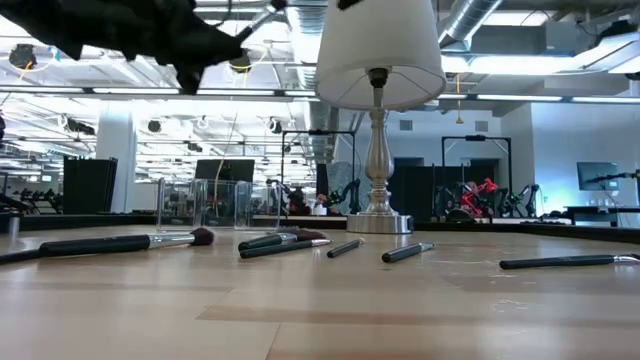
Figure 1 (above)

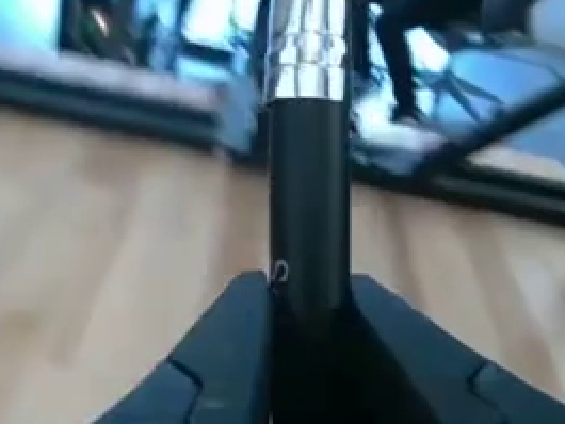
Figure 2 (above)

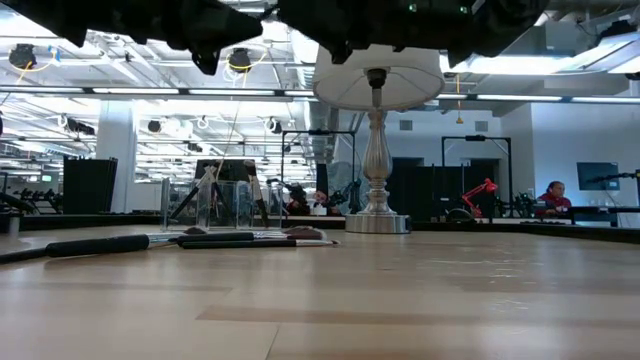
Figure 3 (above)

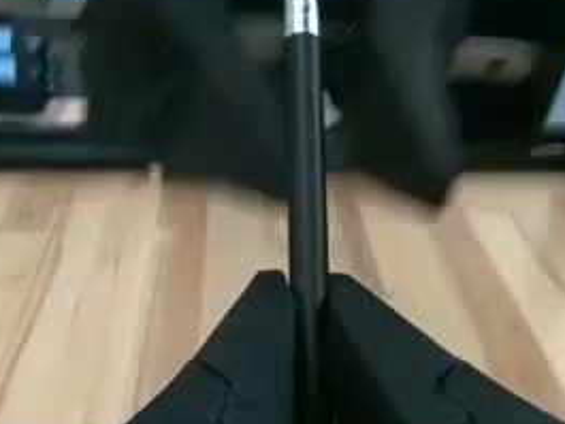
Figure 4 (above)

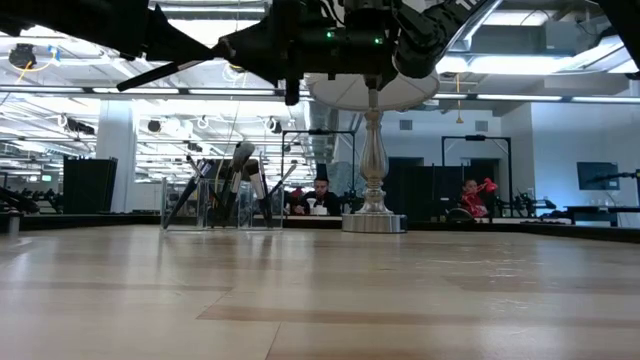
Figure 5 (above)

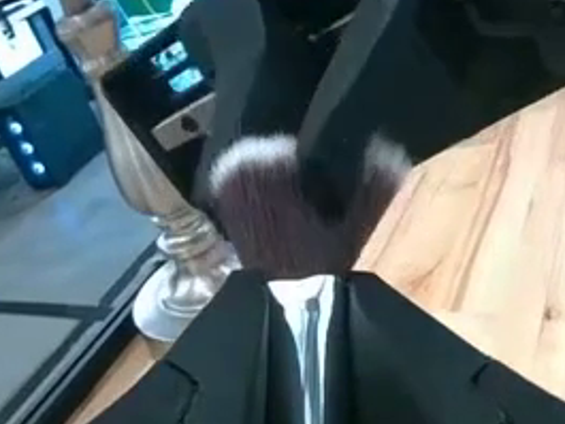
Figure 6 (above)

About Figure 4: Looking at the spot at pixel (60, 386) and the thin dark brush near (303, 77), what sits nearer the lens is the thin dark brush near (303, 77).
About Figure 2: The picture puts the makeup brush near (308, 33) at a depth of ten centimetres.
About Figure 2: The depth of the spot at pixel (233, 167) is sixty-eight centimetres.
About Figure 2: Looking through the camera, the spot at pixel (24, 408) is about thirty-eight centimetres away.
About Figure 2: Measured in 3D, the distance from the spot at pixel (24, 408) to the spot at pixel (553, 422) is thirty-six centimetres.
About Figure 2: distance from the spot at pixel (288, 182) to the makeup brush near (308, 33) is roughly two centimetres
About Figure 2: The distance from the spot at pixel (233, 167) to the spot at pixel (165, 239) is sixteen centimetres.
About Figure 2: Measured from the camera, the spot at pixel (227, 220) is fifty-nine centimetres away.
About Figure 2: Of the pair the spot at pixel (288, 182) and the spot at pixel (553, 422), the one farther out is the spot at pixel (288, 182).
